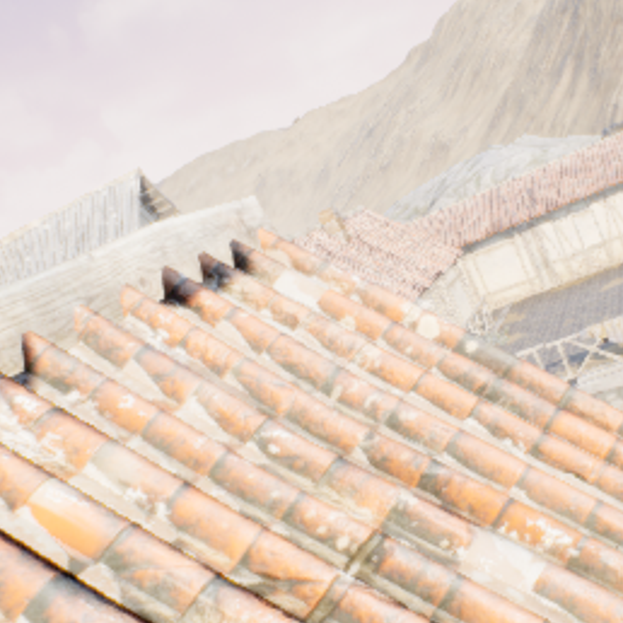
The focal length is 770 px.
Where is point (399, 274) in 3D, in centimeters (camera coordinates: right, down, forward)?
(284, -112, 2384)

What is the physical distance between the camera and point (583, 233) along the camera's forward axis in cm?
2904

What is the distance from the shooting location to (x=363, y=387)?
234 centimetres

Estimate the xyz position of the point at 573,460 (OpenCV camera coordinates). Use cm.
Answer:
(81, 46, 226)

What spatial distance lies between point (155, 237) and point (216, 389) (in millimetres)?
761

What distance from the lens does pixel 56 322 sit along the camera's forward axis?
2313mm

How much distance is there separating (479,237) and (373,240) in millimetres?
5776

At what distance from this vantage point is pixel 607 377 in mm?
17475

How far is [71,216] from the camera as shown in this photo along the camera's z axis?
28.1 m

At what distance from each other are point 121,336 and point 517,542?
48.7 inches

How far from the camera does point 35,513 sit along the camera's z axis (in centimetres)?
173

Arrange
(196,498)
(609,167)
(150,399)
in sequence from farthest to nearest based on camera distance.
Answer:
(609,167) → (150,399) → (196,498)

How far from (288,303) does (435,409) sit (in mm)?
629

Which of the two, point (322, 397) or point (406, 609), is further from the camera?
point (322, 397)

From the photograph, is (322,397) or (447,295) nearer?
(322,397)

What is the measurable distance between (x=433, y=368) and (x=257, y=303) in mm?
638

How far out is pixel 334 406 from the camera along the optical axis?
7.57 feet

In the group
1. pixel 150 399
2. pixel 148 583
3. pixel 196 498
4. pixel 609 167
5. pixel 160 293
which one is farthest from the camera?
pixel 609 167

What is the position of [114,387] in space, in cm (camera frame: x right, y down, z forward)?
(-49, 20, 209)

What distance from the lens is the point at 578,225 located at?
1143 inches

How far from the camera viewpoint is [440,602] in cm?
171

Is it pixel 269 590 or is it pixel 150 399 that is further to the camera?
pixel 150 399

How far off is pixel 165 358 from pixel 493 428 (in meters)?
1.00
